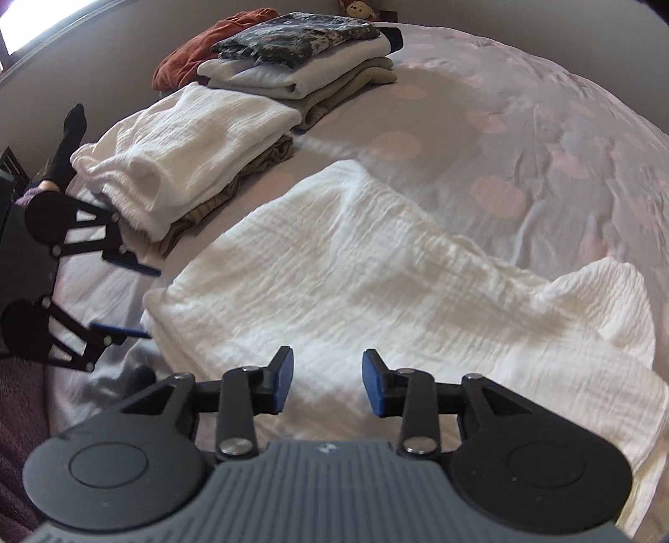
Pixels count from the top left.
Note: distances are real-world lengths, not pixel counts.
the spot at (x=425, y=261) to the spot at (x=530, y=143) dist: 34 cm
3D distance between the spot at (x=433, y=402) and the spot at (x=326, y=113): 48 cm
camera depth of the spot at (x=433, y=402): 8 cm
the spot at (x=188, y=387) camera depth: 8 cm
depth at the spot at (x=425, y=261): 23 cm
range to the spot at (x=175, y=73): 50 cm
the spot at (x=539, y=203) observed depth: 31 cm
